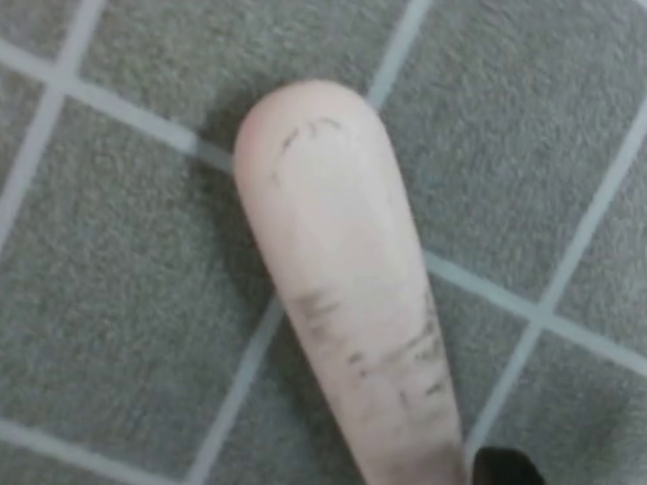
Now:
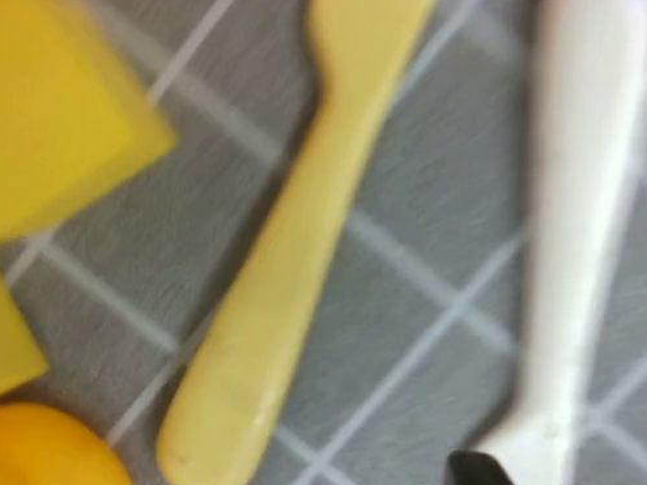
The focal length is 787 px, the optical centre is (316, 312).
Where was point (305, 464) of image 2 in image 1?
out of view
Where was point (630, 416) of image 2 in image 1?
out of view
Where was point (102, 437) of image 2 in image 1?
out of view
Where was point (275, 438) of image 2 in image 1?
out of view
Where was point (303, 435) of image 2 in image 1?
out of view
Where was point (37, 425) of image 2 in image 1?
out of view
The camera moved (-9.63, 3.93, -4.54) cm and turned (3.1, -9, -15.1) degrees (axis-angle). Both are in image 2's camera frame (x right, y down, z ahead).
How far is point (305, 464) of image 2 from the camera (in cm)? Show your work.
Same point in image 1: out of view, so can't triangulate
Depth ≈ 18.0 cm
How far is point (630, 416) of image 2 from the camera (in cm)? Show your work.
Same point in image 1: out of view, so can't triangulate
Depth ≈ 17.5 cm
